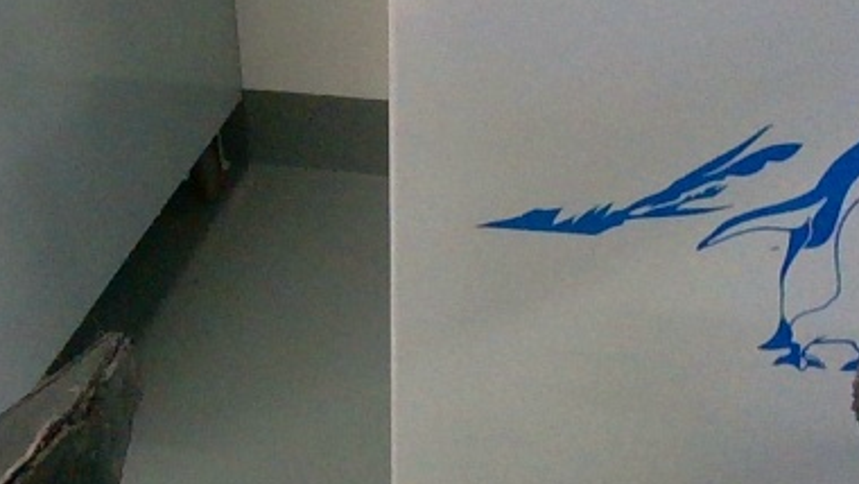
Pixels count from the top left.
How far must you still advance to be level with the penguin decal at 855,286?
19.1 cm
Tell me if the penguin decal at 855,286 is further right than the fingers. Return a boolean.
True
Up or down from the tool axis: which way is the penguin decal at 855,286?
Down
